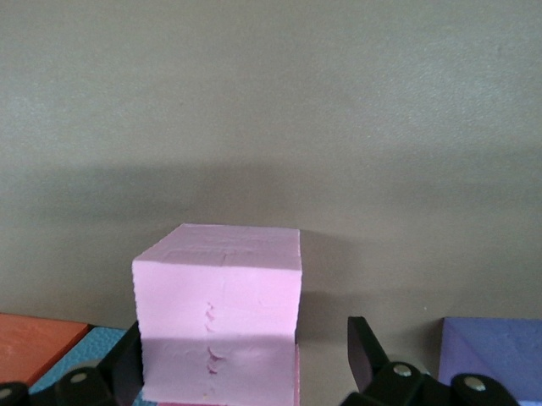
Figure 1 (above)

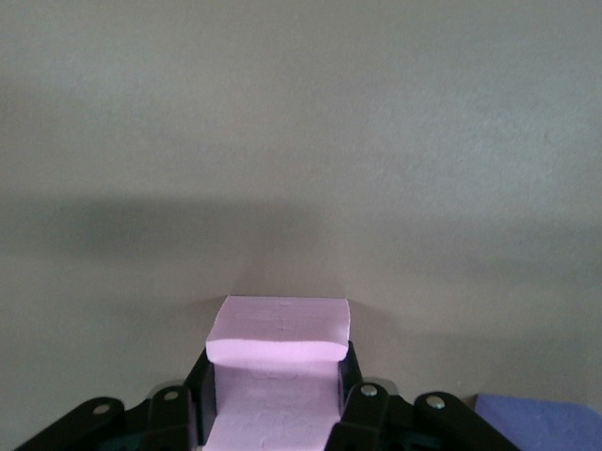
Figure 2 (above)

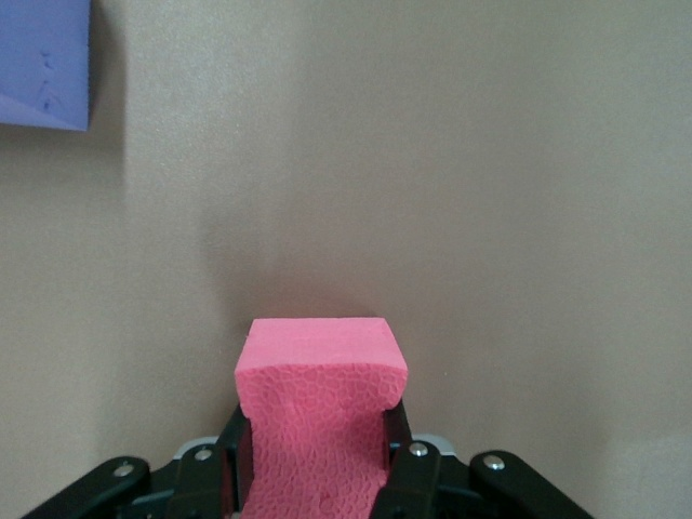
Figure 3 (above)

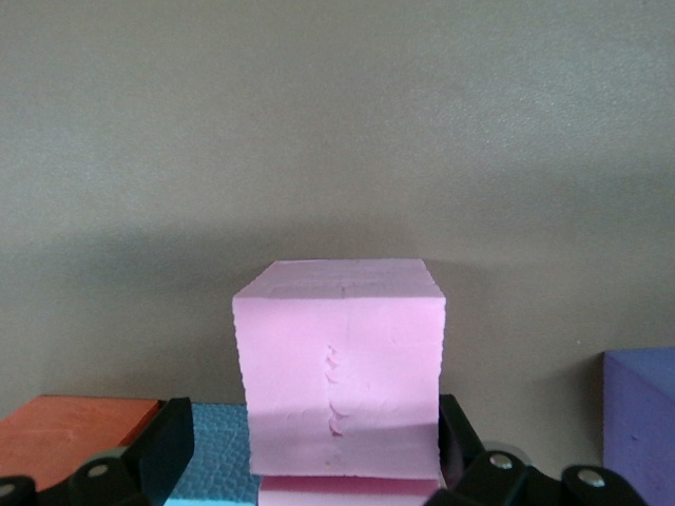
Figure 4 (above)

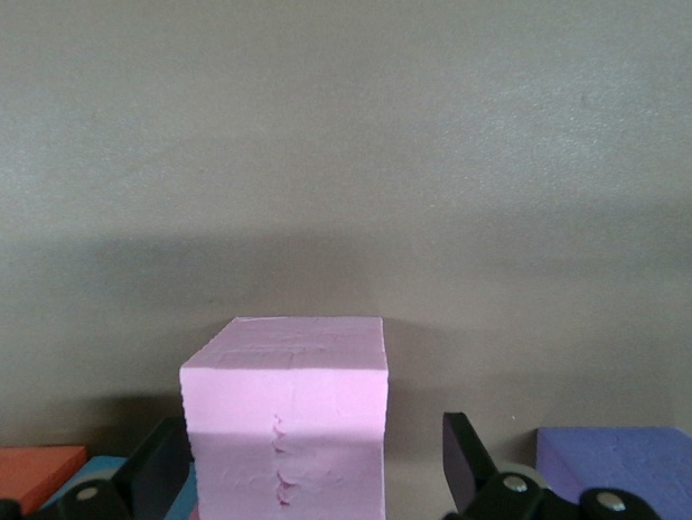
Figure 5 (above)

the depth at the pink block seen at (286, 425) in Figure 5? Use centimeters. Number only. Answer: 13.1
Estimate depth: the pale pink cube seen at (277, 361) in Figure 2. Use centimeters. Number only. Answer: 13.5
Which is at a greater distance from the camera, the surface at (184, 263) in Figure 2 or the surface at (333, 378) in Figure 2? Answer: surface at (184, 263) in Figure 2
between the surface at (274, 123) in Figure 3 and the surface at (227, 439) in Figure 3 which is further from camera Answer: surface at (274, 123) in Figure 3
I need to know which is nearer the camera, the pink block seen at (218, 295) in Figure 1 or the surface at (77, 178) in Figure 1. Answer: pink block seen at (218, 295) in Figure 1
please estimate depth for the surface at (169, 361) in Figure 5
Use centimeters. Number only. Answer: 19.1
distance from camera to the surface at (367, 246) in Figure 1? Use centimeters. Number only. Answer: 17.4
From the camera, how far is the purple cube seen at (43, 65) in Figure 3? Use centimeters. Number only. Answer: 13.2
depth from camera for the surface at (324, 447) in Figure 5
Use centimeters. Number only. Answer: 13.1
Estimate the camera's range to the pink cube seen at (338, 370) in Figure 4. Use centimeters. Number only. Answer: 12.3
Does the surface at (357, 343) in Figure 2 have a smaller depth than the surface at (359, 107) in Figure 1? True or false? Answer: false
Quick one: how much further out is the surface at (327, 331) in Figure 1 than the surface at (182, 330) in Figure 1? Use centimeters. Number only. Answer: 6.0
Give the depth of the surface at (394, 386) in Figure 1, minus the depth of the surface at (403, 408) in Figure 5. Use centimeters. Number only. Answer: -9.3
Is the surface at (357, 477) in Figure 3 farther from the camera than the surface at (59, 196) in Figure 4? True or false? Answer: false
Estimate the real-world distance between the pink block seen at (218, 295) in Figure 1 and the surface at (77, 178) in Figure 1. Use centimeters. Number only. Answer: 11.3
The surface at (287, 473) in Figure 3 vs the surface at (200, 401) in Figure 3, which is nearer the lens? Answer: surface at (287, 473) in Figure 3
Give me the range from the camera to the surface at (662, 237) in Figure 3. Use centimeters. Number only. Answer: 21.3
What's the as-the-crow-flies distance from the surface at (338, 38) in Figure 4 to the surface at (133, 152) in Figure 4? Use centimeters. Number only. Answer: 9.8
